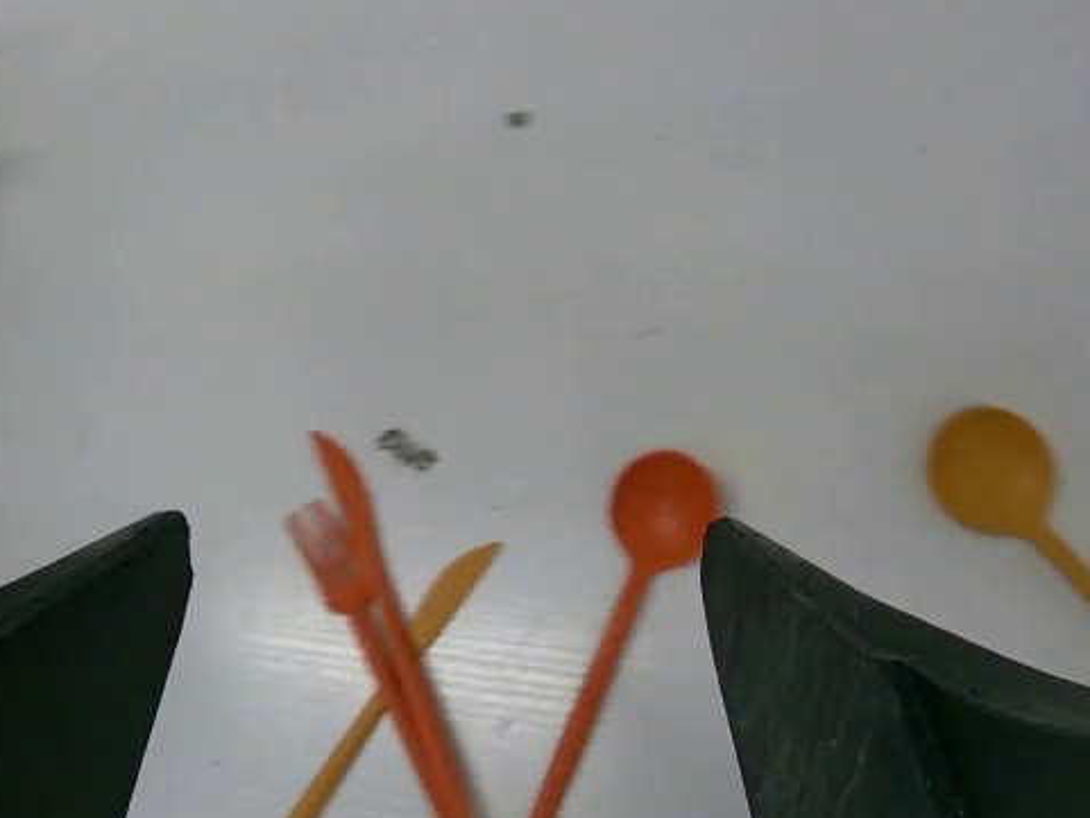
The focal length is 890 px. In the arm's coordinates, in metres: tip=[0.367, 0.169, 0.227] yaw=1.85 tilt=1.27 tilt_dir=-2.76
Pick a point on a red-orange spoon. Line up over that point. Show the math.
Red-orange spoon: at (665, 497)
Where the gripper would land: (639, 669)
Gap right in the picture ≈ 0.016 m
Gap up in the picture ≈ 0.060 m
Picture right, in the arm's axes = (cos(yaw), sin(yaw)) = (cos(1.85), sin(1.85)) = (-0.276, 0.961)
Picture up, in the arm's axes = (-sin(yaw), cos(yaw)) = (-0.961, -0.276)
Move = gap right × picture right + gap up × picture up = 0.016 × (-0.276, 0.961) + 0.060 × (-0.961, -0.276) = (-0.062, -0.001) m
New position = tip + move = (0.367, 0.169) + (-0.062, -0.001) = (0.305, 0.168) m
Distance to move = √((-0.062)² + (-0.001)²) = 0.062 m
Lined up to begin with (within 0.02 m)? 0.062 ≥ 0.02, so no
